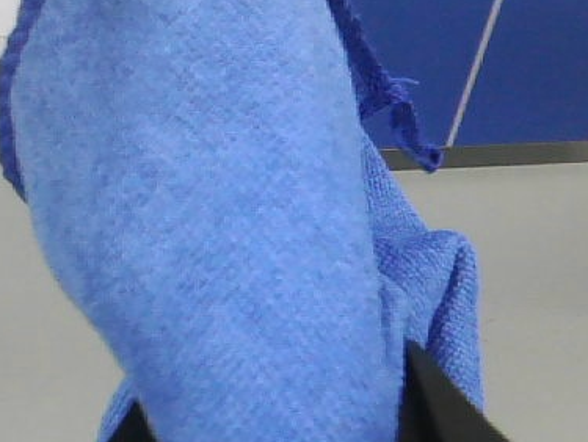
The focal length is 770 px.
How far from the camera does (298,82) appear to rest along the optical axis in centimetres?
10.8

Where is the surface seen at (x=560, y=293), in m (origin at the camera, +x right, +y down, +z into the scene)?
(0.464, 0.126, 1.366)

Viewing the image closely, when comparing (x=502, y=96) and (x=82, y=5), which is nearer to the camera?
(x=82, y=5)

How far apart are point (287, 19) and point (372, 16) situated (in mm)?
1138

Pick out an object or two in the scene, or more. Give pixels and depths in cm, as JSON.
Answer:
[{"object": "blue cloth", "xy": [212, 234], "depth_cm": 9.6}]

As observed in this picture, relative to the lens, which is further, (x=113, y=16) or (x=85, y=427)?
(x=85, y=427)

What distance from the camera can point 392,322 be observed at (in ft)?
0.35

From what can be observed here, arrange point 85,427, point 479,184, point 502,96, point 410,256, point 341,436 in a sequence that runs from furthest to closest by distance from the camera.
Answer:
point 479,184, point 502,96, point 85,427, point 410,256, point 341,436

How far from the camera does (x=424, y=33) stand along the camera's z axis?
49.00 inches

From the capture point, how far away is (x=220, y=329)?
90 millimetres

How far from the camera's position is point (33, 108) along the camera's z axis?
0.11m

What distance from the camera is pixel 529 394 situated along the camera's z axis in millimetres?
1230

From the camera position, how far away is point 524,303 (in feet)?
4.41

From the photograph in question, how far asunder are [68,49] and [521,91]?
1353mm

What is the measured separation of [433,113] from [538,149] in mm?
336

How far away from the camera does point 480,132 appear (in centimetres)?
143.8

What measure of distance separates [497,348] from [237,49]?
1.24 m

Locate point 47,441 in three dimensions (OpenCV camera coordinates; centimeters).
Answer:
(-35.1, 31.4, 112.7)
